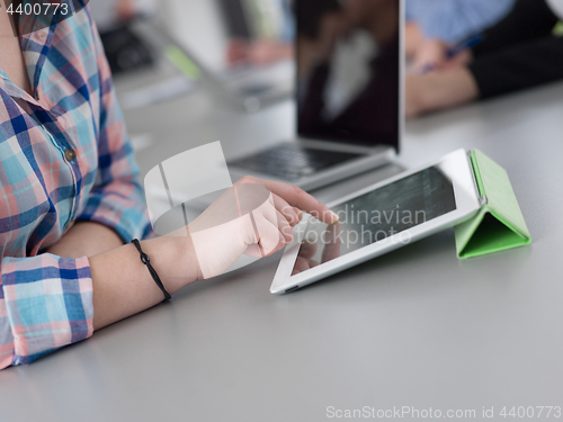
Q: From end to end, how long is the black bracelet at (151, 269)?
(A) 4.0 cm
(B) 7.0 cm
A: B
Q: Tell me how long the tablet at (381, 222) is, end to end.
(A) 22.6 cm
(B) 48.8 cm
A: A
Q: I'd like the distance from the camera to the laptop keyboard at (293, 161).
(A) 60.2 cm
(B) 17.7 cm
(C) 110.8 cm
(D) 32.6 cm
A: C
